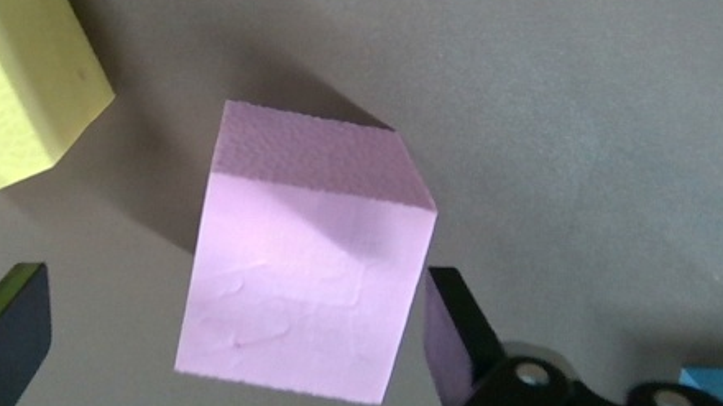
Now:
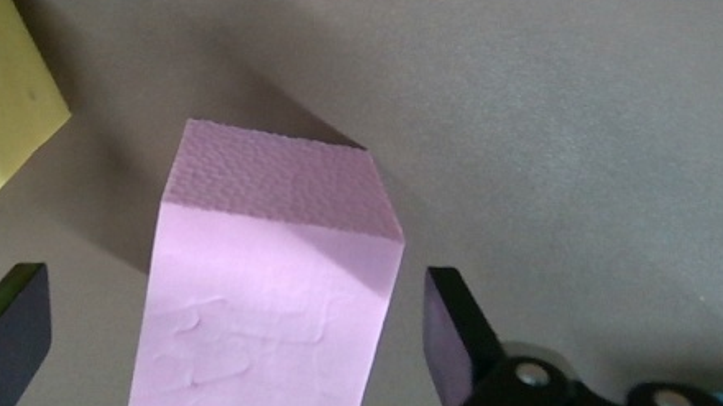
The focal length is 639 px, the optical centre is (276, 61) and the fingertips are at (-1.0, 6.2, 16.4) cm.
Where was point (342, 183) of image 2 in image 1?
[375, 159]
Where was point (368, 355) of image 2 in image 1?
[401, 319]
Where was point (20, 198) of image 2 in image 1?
[67, 173]
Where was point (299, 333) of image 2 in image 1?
[336, 297]
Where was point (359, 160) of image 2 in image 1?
[388, 139]
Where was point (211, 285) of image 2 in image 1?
[254, 251]
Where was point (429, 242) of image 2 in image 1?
[454, 218]
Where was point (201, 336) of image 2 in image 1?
[244, 299]
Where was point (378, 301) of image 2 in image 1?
[412, 267]
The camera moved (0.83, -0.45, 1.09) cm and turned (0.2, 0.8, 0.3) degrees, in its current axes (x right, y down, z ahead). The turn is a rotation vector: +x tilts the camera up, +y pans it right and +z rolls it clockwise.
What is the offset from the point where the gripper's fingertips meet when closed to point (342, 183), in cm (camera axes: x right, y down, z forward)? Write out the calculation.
Match in image 1: (375, 159)
Lens distortion: small
With the camera's turn undone = (375, 159) rotated by (-0.2, -0.8, -0.3) degrees = (366, 161)
Shift in x = 366 - 342 = 24 px
Pixels from centre = 366 - 276 = 90 px
Depth = (focal length * move right - pixels from centre * move ahead) / shift = (639 * 0.83 - 90 * 1.09) / 24 = (530.37 - 98.1) / 24 = 432.27 / 24 = 18.0 cm
Right of the camera = (x - centre x) * depth / focal length = (342 - 276) * 18.0 / 639 = 1.9 cm
Down from the camera = (y - centre y) * depth / focal length = (183 - 61) * 18.0 / 639 = 3.4 cm
Offset = (right, down, depth) - fingertips = (1.9, 3.4, 18.0) - (-1.0, 6.2, 16.4) = (2.9, -2.8, 1.6) cm
Is that point where the fingertips would close? no
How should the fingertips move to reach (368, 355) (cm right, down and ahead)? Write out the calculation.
Match in image 1: (401, 319)
Lens distortion: small
With the camera's turn undone = (401, 319) rotated by (-0.2, -0.8, -0.3) degrees = (393, 320)
Shift in y = 320 - 355 = -35 px
Pixels from centre = 320 - 61 = 259 px
Depth = (focal length * move down - pixels from centre * move ahead) / shift = (639 * (-0.45) - 259 * 1.09) / (-35) = (-287.55 - 282.31) / (-35) = -569.86 / (-35) = 16.3 cm
Right of the camera = (x - centre x) * depth / focal length = (368 - 276) * 16.3 / 639 = 2.3 cm
Down from the camera = (y - centre y) * depth / focal length = (355 - 61) * 16.3 / 639 = 7.5 cm
Offset = (right, down, depth) - fingertips = (2.3, 7.5, 16.3) - (-1.0, 6.2, 16.4) = (3.3, 1.3, -0.1) cm
Is that point where the fingertips would close? maybe
